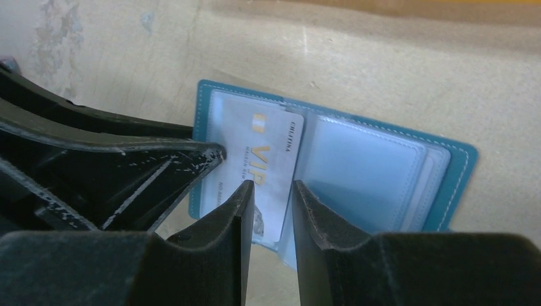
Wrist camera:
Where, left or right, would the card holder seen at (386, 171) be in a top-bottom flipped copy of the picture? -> Right.
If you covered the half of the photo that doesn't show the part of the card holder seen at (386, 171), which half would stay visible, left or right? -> Right.
